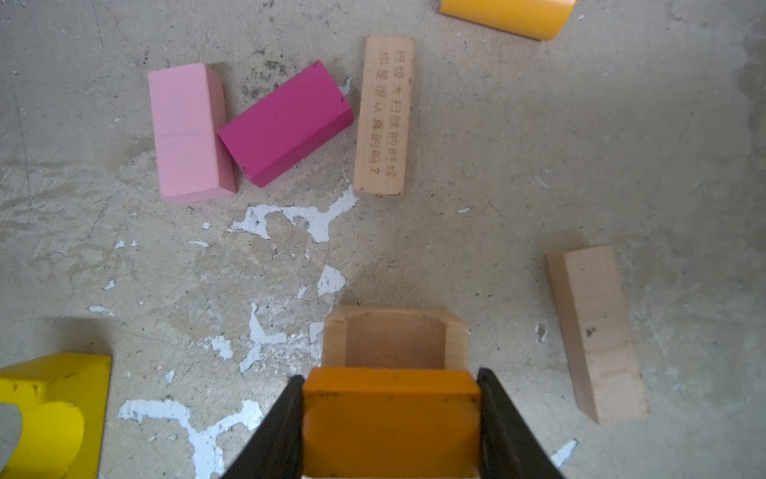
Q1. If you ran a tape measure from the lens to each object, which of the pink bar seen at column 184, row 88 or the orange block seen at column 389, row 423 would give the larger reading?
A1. the pink bar

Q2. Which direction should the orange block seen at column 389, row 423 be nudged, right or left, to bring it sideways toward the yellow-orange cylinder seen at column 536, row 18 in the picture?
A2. right

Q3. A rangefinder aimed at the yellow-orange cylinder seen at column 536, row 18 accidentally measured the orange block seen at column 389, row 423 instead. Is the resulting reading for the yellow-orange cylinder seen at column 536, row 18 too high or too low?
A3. too low

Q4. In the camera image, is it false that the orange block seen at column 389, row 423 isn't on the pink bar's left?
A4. no

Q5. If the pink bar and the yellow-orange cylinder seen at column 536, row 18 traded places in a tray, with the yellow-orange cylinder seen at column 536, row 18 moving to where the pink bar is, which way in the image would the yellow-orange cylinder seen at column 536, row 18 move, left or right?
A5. left

